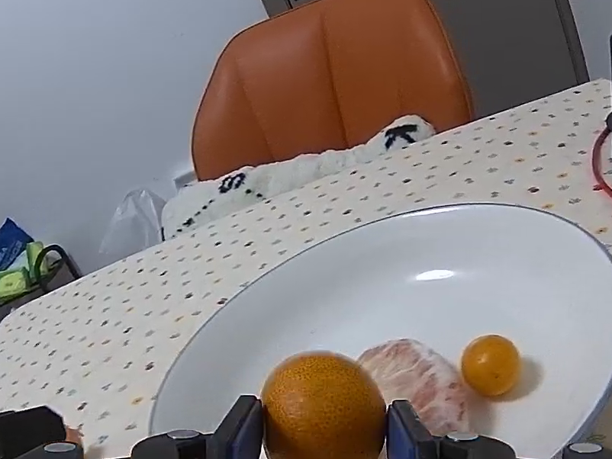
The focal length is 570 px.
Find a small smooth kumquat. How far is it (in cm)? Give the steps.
Location: (490, 366)
Endpoints: (468, 343), (515, 387)
Size in pixels = √((515 − 468)² + (387 − 343)²) = 64 px
Actual size ≈ 2.5 cm
Depth = focal length × actual size / size in pixels = 570 × 2.5 / 64 = 22.3 cm
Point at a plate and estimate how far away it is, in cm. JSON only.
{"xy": [539, 258], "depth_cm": 25.2}
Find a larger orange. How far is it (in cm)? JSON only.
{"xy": [324, 419], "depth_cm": 12.9}
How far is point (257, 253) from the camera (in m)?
0.459
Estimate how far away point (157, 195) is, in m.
1.723
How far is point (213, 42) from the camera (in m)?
1.633
